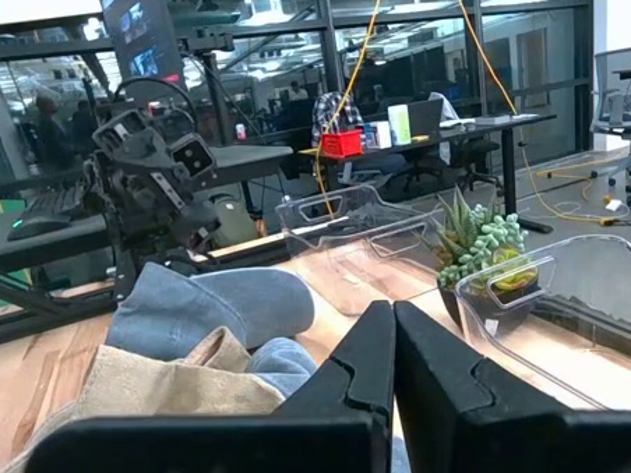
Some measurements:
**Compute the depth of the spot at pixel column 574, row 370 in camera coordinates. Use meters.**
Relative to the camera, the spot at pixel column 574, row 370 sits at a depth of 0.37 m.

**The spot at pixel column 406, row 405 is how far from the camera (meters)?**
The spot at pixel column 406, row 405 has a depth from the camera of 0.08 m.

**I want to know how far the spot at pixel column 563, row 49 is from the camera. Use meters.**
From the viewpoint of this photo, the spot at pixel column 563, row 49 is 4.45 m away.

